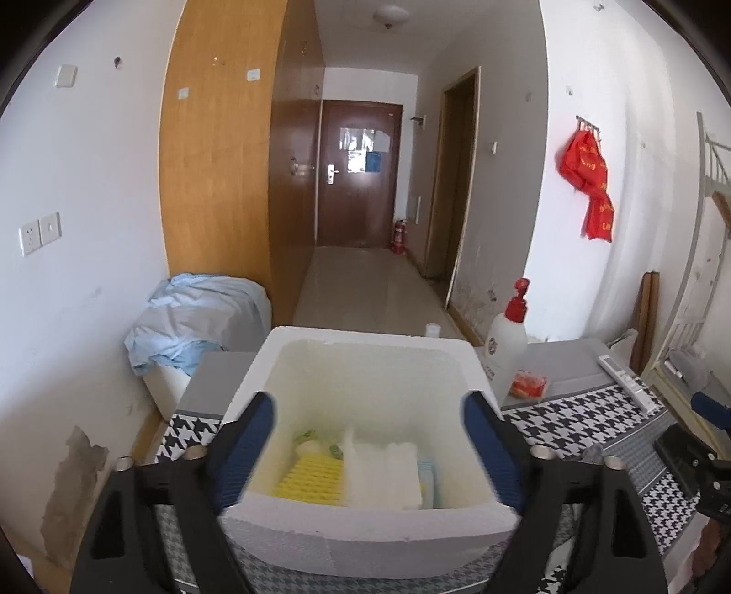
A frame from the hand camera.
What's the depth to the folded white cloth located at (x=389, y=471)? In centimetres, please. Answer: 23.2 cm
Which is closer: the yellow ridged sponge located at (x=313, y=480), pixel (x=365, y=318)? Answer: The yellow ridged sponge located at (x=313, y=480)
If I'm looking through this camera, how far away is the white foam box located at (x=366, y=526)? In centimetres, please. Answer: 10.2 cm
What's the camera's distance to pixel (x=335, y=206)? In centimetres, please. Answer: 348.7 cm
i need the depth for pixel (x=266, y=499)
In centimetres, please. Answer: 10.8 cm
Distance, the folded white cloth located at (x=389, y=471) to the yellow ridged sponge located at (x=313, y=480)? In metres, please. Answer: 0.070 m
